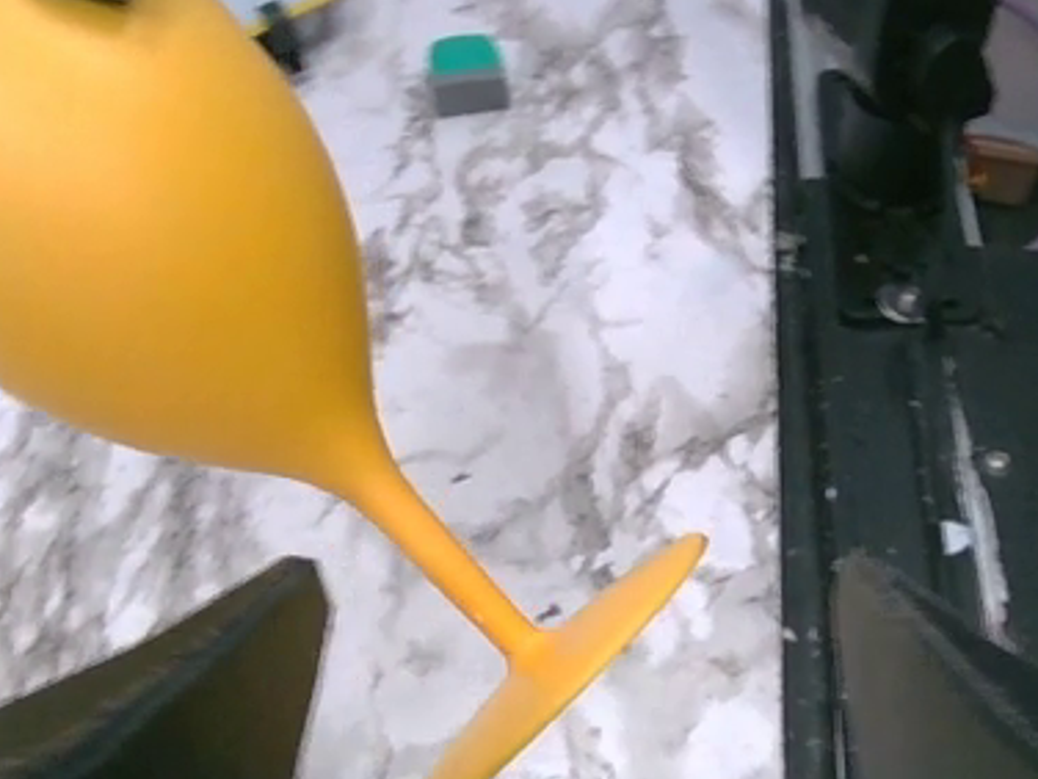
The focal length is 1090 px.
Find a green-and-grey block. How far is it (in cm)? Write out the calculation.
Position in the image: (465, 73)
Edge pixels: (429, 80), (502, 69)
Apparent size = √((502 − 429)² + (80 − 69)²) = 74 px
True size ≈ 4.3 cm
Distance from the camera = focal length × true size ÷ apparent size = 1090 × 4.3 ÷ 74 = 63.3 cm
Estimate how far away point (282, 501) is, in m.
0.474
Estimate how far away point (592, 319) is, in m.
0.536
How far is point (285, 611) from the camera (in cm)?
13.1
